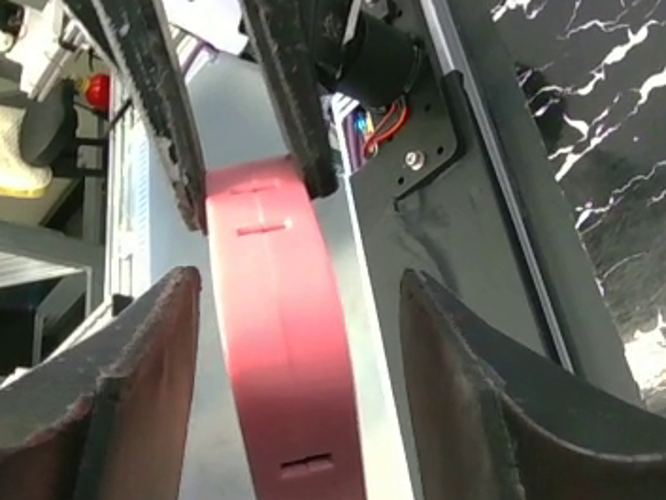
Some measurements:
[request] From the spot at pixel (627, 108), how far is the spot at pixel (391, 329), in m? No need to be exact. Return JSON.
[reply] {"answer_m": 0.21}
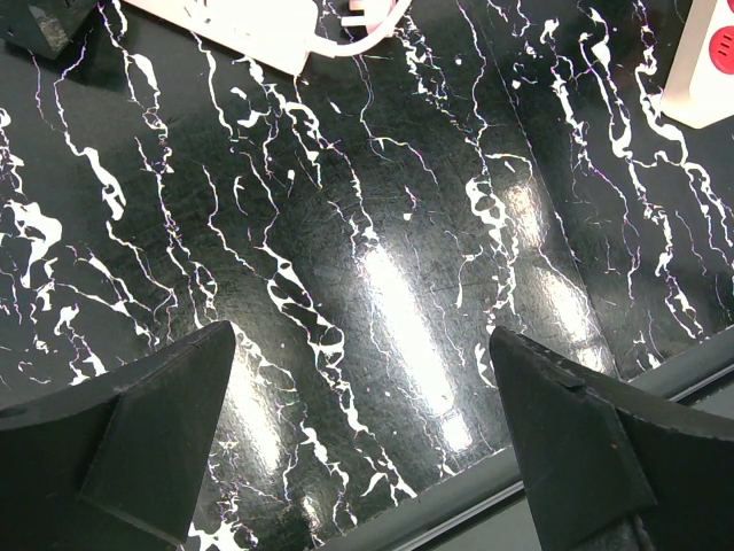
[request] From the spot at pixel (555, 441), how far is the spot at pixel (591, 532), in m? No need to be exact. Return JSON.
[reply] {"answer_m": 0.02}
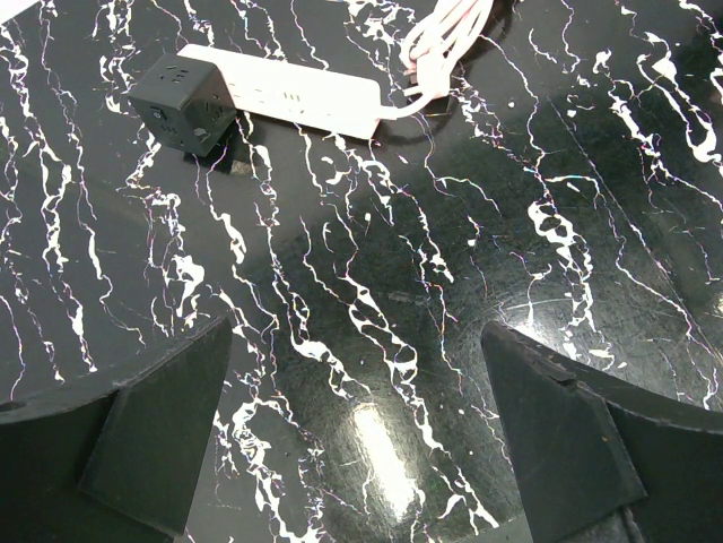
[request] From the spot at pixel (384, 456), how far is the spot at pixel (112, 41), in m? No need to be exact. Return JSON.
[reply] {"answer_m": 0.52}
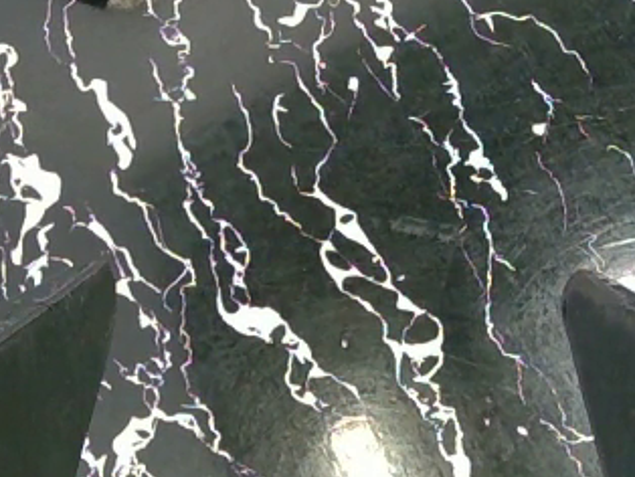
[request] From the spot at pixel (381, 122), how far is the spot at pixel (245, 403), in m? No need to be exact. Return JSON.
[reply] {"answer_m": 0.15}
